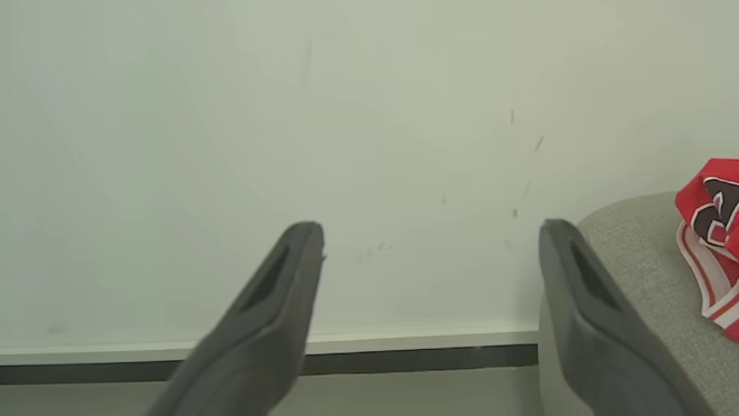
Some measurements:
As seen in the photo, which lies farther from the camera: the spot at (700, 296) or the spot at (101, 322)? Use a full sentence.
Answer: Given the spot at (700, 296) and the spot at (101, 322), the farther one from the lens is the spot at (101, 322).
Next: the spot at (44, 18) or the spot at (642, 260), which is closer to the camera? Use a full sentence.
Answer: Between the spot at (44, 18) and the spot at (642, 260), the one closer to the camera is the spot at (642, 260).
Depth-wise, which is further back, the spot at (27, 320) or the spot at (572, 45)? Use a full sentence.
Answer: From the camera's viewpoint, the farther of the spot at (27, 320) and the spot at (572, 45) is the spot at (27, 320).
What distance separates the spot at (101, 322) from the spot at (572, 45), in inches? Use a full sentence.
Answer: The real-world distance between the spot at (101, 322) and the spot at (572, 45) is approximately 29.6 inches.
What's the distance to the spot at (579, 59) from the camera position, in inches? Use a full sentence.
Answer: The range from the camera to the spot at (579, 59) is 23.2 inches.
